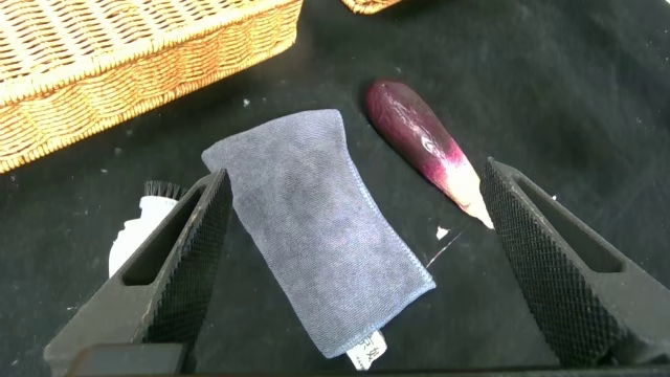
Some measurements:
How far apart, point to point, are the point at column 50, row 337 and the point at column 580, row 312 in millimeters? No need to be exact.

262 mm.

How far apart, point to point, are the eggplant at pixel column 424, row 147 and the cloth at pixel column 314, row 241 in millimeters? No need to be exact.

127 mm.

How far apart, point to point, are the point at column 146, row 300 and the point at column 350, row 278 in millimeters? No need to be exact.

182 mm.

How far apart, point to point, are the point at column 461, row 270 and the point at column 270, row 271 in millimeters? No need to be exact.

163 mm.

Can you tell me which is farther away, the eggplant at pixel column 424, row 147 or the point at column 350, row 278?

The eggplant at pixel column 424, row 147.

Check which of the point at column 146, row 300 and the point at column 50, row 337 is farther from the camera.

The point at column 50, row 337.

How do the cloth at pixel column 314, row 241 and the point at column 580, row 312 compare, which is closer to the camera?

The point at column 580, row 312.

